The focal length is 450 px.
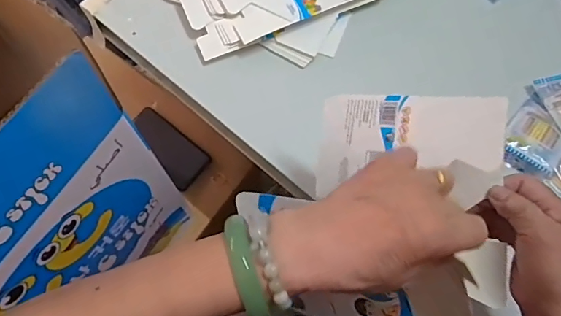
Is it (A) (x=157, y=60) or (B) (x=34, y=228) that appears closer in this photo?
(B) (x=34, y=228)

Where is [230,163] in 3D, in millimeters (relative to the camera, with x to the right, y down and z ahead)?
(-85, 9, 768)

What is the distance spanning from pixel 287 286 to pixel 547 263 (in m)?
0.215

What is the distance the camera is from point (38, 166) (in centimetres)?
34.4

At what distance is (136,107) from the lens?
80.2 cm

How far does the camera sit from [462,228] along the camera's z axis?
0.953ft

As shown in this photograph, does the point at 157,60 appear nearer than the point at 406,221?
No

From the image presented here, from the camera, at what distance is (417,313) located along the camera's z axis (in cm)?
41.0

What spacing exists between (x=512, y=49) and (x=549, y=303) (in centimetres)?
33.8

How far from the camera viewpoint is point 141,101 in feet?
2.634

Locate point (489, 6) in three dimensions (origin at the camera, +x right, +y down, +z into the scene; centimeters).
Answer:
(27.7, -20.1, 60.5)

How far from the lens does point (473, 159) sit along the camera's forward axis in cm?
35.0

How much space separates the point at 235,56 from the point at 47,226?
0.304 metres

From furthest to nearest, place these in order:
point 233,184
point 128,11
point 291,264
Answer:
point 233,184, point 128,11, point 291,264

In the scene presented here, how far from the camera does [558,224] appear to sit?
37.2cm

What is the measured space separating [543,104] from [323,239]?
41.1cm

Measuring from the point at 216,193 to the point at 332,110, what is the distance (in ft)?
1.245

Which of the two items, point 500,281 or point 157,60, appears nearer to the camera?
point 500,281

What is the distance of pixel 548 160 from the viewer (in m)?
0.520

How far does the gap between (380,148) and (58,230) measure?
299mm

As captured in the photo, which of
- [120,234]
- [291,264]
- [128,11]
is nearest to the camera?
[291,264]

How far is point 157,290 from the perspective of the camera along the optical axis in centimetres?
30.4

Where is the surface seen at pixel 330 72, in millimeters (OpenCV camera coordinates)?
(64, -109, 578)
